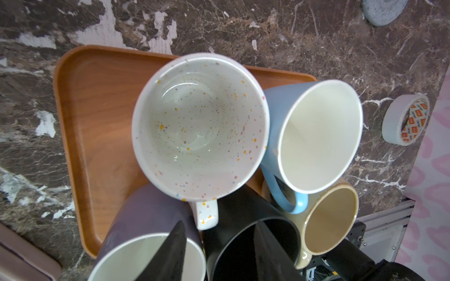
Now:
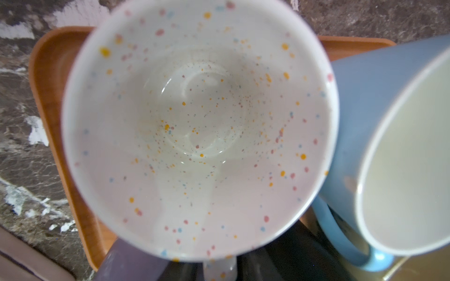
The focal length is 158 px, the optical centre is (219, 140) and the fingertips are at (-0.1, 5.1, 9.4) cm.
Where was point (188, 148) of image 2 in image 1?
[178, 143]
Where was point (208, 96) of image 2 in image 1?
[194, 104]
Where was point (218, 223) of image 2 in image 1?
[206, 183]
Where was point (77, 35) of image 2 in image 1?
[97, 51]
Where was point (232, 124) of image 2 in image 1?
[211, 125]
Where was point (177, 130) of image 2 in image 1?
[169, 129]
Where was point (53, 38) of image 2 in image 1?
[78, 52]
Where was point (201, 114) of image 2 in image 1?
[188, 117]
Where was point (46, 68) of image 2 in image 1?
[66, 73]
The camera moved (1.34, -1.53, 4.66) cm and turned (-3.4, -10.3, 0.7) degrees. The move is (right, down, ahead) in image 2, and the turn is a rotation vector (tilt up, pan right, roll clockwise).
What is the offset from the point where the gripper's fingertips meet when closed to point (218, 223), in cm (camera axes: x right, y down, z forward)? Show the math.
Same point in image 1: (206, 183)
Lens distortion: small
Without the rotation = (206, 183) rotated by (3.4, 10.3, -0.7) degrees = (235, 173)
Disparity in y = 173 - 223 = -50 px
Pixels from centre = 173 - 140 = 33 px
Depth = (focal length · move down - pixels from centre · move ahead) / disparity = (158 · (-1.53) - 33 · 4.66) / (-50) = (-241.74 - 153.78) / (-50) = -395.52 / (-50) = 7.9 cm
Right of the camera ≈ 0.0 cm
Down from the camera ≈ 3.9 cm
From the fingertips = (right, down, depth) - fingertips = (0.0, 3.9, 7.9) - (-0.1, 5.1, 9.4) = (0.1, -1.2, -1.5) cm
Would the fingertips close on that exact spot? maybe
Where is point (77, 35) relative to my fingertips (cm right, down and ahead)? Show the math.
Same point in image 1: (97, 51)
Lens distortion: small
Without the rotation = (97, 51) rotated by (3.4, 10.3, -0.7) degrees = (133, 50)
Disparity in x = 133 - 77 = 56 px
Pixels from centre = 133 - 219 = -86 px
Depth = (focal length · move right - pixels from centre · move ahead) / disparity = (158 · 1.34 - (-86) · 4.66) / 56 = (211.72 - (-400.76)) / 56 = 612.48 / 56 = 10.9 cm
Right of the camera ≈ -9.8 cm
Down from the camera ≈ -6.8 cm
From the fingertips = (right, down, depth) - fingertips = (-9.8, -6.8, 10.9) - (-0.1, 5.1, 9.4) = (-9.7, -11.9, 1.5) cm
Would the fingertips close on that exact spot? no
